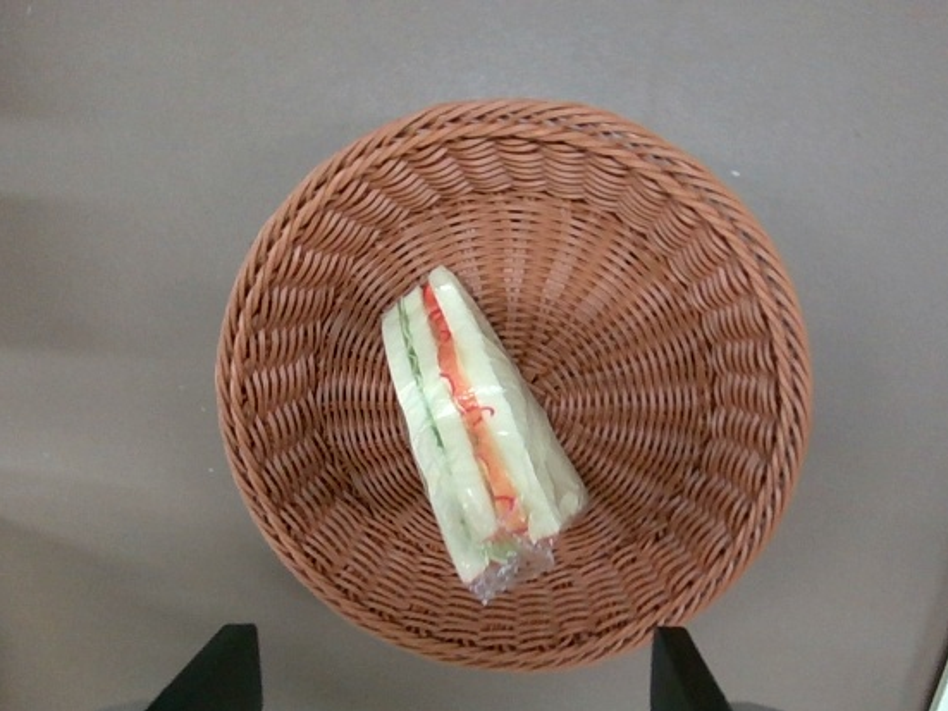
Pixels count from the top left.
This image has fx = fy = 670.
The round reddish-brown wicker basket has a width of 288 millimeters.
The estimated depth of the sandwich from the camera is 291 millimeters.
